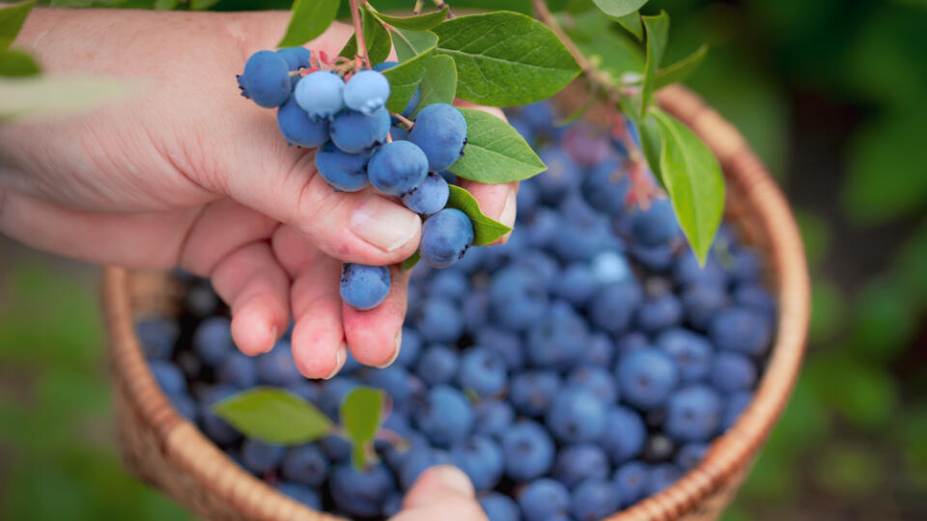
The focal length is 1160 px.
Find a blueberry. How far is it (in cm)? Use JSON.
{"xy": [439, 135], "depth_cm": 23.5}
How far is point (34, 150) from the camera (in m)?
0.299
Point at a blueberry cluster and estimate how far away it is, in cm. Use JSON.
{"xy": [367, 150], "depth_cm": 23.5}
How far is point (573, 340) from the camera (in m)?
0.386
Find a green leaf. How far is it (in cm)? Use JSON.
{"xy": [690, 183], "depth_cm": 29.1}
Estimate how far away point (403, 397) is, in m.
0.374
